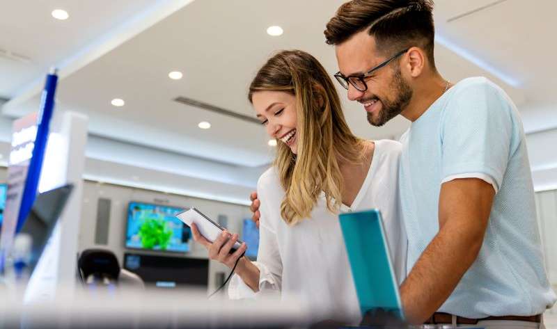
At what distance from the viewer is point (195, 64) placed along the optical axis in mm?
4781

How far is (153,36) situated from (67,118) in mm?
3648

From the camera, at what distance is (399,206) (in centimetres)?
150

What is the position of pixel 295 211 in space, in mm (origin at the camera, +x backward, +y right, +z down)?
(-1493, 44, 121)

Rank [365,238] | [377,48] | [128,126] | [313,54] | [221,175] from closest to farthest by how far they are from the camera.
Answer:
[365,238] < [377,48] < [313,54] < [128,126] < [221,175]

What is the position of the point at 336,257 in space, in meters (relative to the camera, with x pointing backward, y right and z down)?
(-1.54, 0.16, 0.25)

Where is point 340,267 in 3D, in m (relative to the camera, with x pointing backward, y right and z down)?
(-1.53, 0.16, 0.28)

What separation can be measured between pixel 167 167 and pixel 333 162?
6.71 m

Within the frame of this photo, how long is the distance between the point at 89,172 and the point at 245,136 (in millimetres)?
1941

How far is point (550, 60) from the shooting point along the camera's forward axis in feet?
16.3

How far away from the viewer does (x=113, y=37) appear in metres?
4.57

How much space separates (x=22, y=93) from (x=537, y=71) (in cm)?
511

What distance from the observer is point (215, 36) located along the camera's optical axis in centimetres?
428

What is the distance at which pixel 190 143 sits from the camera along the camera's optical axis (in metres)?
7.62

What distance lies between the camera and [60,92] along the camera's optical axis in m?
5.55

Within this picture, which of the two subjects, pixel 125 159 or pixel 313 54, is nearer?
pixel 313 54

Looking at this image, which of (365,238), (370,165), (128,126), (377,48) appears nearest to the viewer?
(365,238)

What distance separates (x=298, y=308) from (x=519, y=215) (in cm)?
74

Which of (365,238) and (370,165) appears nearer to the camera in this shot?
(365,238)

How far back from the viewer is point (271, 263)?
163 centimetres

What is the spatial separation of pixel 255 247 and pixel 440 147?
24.8ft

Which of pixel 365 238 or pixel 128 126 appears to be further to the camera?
pixel 128 126

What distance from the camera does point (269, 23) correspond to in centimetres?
412
